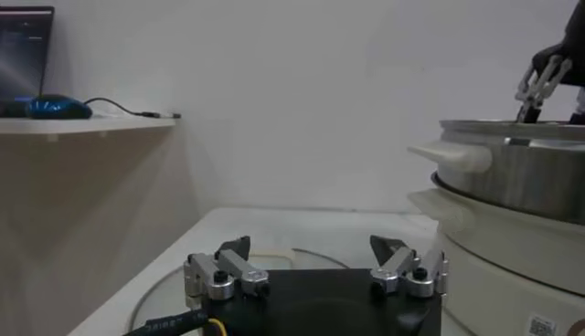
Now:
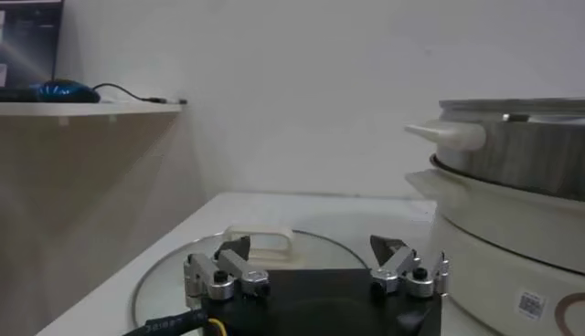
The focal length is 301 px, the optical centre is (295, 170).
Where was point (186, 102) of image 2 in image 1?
[179, 116]
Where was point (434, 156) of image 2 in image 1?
[436, 175]
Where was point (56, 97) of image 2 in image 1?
[46, 113]
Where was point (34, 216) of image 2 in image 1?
[16, 234]
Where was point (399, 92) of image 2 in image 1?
[394, 108]
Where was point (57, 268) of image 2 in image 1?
[39, 288]
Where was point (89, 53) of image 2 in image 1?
[79, 66]
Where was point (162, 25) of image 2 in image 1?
[156, 38]
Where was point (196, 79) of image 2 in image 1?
[190, 94]
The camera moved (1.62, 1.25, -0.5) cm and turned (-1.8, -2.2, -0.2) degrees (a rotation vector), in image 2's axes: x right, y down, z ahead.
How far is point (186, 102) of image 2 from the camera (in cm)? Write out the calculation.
Match in image 1: (179, 116)
Lens distortion: small
With the camera's turn undone = (179, 116) rotated by (1.8, 2.2, 0.2) degrees = (192, 107)
Parallax in x = 192 - 186 = 6 px, too small to triangulate
Depth: about 70.3 cm
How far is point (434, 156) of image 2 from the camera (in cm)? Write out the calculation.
Match in image 1: (436, 175)
Lens distortion: small
With the camera's turn undone = (436, 175) rotated by (1.8, 2.2, 0.2) degrees = (450, 166)
Parallax in x = 450 - 434 = 16 px
Pixels from centre = 450 - 295 = 155 px
Depth = (focal length * move right - pixels from centre * move ahead) / parallax = (301 * 1.62 - 155 * (-0.5)) / 16 = (487.62 - (-77.5)) / 16 = 565.12 / 16 = 35.3 cm
